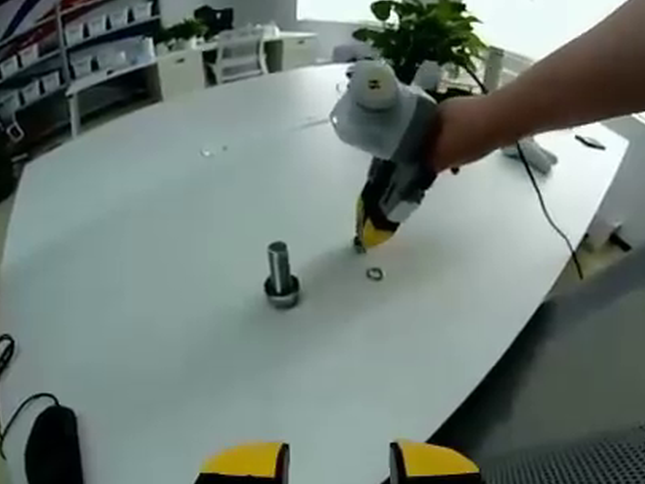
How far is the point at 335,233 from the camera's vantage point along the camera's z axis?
429 mm

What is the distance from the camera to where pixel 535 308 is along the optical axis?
0.334 m

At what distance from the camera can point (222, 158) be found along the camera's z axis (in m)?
0.607

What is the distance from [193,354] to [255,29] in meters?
3.559

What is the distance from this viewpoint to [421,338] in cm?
30.8

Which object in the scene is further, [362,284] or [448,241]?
[448,241]

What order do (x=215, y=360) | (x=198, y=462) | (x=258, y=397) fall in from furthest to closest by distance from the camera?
(x=215, y=360) > (x=258, y=397) > (x=198, y=462)

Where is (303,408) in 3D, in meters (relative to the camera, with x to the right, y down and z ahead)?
(-0.017, 0.136, 0.253)

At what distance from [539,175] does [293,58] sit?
3330 mm

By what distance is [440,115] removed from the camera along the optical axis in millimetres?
267

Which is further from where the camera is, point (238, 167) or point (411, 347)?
point (238, 167)

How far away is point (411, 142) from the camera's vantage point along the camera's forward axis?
26.7 cm

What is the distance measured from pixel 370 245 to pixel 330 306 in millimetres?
83

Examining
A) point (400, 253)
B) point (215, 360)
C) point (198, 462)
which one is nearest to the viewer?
point (198, 462)

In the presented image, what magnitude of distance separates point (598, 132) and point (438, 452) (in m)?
1.708

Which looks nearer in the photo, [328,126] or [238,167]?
[238,167]

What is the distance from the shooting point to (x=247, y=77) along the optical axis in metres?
3.153

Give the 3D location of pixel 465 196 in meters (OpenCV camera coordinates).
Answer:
(0.232, -0.080, 0.514)

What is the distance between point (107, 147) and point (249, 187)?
0.521 m

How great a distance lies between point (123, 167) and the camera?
615mm

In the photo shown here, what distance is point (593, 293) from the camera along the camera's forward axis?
27.7 cm

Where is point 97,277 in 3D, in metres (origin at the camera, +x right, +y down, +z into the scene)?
(-0.294, 0.035, 0.370)

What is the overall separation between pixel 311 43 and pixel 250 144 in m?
3.279
